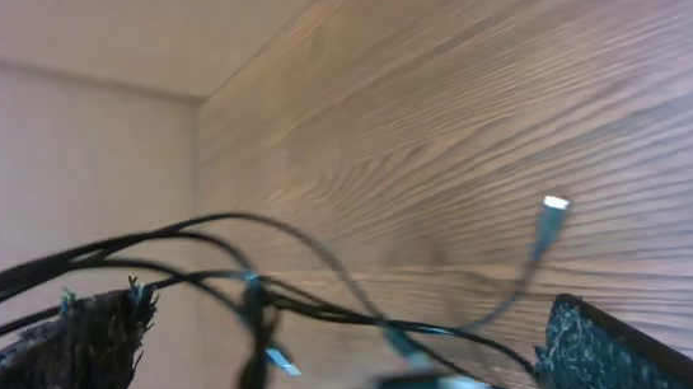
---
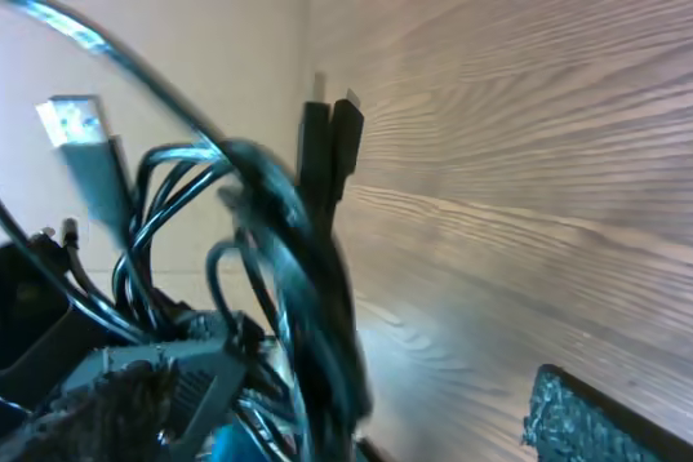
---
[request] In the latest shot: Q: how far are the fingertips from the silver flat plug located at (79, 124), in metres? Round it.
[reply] 0.10 meters
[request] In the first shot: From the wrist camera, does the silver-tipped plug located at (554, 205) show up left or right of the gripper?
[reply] right
